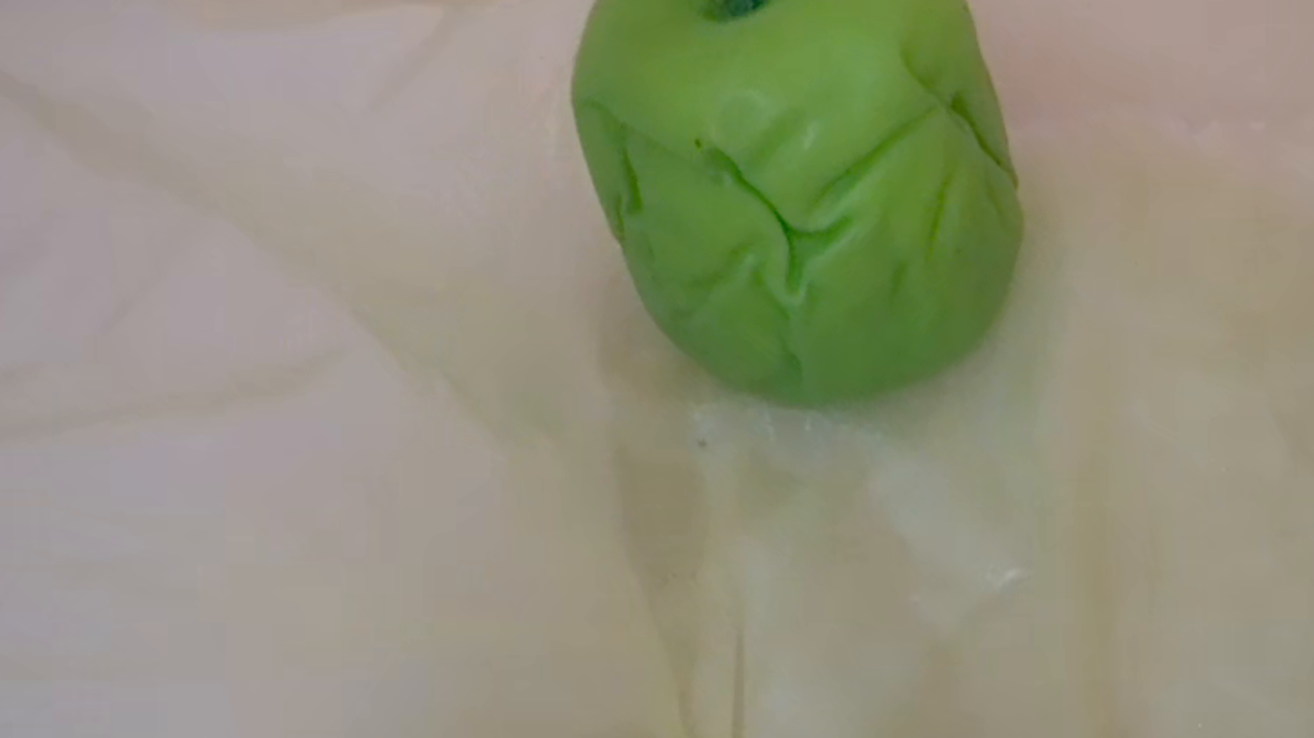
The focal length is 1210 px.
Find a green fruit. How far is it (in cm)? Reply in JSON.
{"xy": [795, 150], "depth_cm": 18.1}
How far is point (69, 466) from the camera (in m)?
0.236
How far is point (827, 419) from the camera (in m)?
0.216
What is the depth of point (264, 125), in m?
0.277
